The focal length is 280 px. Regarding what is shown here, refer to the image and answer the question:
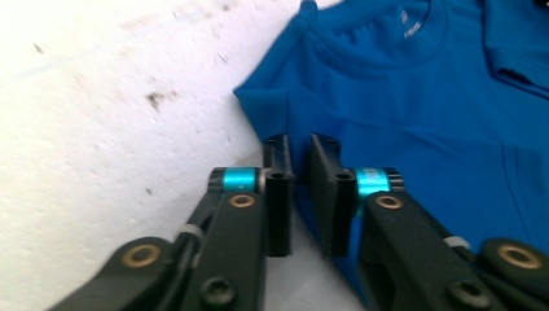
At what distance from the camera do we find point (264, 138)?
11.4cm

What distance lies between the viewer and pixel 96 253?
0.312 ft

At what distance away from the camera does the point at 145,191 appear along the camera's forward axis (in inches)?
4.24

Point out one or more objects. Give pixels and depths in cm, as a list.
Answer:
- shirt (403, 97): 15.4 cm

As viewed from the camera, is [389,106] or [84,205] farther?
[389,106]

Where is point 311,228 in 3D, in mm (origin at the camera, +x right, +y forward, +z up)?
(13, 101, -26)

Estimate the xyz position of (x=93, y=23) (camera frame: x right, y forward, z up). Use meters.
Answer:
(-0.092, 0.141, 0.067)

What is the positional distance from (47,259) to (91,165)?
0.115 feet

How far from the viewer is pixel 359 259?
0.078 metres

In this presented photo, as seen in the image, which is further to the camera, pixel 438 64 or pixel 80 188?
pixel 438 64

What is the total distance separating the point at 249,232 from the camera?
61mm

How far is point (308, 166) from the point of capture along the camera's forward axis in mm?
107

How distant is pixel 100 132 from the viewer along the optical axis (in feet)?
0.378

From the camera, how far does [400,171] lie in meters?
0.122

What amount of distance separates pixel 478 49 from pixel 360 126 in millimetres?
133

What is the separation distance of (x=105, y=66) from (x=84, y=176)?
5.6 centimetres

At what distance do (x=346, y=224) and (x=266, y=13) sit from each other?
0.140 metres
